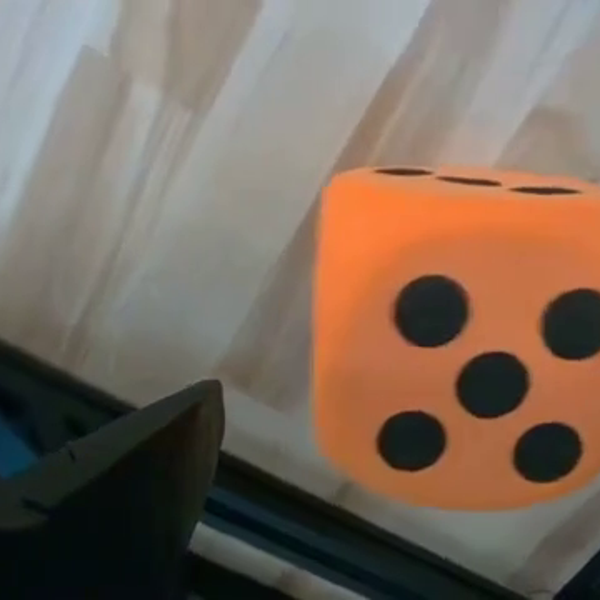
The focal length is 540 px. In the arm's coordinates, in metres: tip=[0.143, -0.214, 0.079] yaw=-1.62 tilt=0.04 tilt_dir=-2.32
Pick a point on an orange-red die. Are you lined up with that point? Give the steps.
Orange-red die: at (485, 280)
Spot straight below the gripper: (414, 373)
Gap right in the image ≈ 0.015 m
Gap up in the image ≈ 0.021 m
Image right, in the arm's axes = (cos(yaw), sin(yaw)) = (cos(-1.62), sin(-1.62)) = (-0.049, -0.999)
Image up, in the arm's axes = (-sin(yaw), cos(yaw)) = (0.999, -0.049)
Move = gap right · image right + gap up · image up = 0.015 · (-0.049, -0.999) + 0.021 · (0.999, -0.049) = (0.020, -0.016) m
New position = tip + move = (0.143, -0.214) + (0.020, -0.016) = (0.163, -0.230) m
Length of the move = √(0.020² + (-0.016)²) = 0.026 m
Lined up (within 0.02 m)? 0.026 ≥ 0.02, so no
